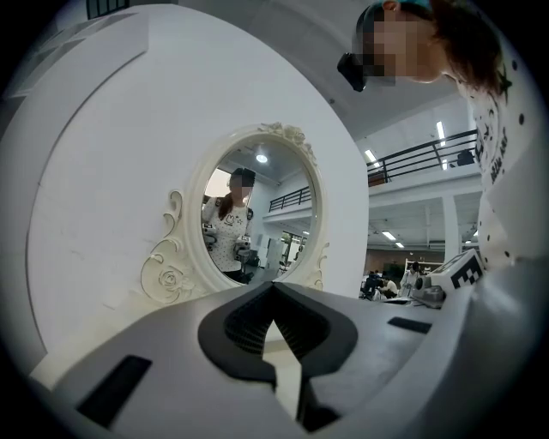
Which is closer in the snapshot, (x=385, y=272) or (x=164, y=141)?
(x=164, y=141)

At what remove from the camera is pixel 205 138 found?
362 millimetres

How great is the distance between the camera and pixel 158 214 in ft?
0.904

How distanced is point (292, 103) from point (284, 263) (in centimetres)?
83.4

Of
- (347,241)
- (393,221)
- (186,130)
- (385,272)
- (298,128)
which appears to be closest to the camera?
(186,130)

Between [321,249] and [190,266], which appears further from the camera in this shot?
[321,249]

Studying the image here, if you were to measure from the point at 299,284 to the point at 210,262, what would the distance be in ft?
1.054

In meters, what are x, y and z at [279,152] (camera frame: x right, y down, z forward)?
(0.021, -0.282, 0.498)

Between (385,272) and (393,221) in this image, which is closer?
(393,221)

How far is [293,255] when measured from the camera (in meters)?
0.505

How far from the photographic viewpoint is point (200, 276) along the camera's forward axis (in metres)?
0.304

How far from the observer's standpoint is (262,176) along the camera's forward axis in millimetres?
469

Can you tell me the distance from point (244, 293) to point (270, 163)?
0.487 m

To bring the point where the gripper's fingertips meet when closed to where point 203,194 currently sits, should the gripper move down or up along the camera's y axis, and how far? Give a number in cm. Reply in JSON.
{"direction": "up", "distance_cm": 12.5}

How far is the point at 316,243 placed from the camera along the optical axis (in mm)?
510

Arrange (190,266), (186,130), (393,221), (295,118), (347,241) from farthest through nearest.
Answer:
1. (393,221)
2. (347,241)
3. (295,118)
4. (186,130)
5. (190,266)

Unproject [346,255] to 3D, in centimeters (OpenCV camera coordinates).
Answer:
(42.4, 20.8, 68.3)

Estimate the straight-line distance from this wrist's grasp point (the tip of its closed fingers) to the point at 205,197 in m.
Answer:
0.320

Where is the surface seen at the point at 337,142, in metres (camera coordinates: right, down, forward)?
(0.441, -0.542, 0.771)

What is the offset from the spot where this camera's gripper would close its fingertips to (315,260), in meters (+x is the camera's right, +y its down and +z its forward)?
(0.159, 0.109, 0.389)

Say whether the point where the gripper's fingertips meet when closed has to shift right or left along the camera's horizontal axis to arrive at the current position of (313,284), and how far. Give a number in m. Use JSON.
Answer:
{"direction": "right", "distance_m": 0.158}

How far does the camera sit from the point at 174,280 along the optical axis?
0.855 ft

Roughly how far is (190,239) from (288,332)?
31.4cm

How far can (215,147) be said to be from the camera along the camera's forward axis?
341mm

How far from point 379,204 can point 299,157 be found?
2373mm

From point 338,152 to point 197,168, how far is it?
0.834 metres

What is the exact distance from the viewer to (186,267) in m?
0.293
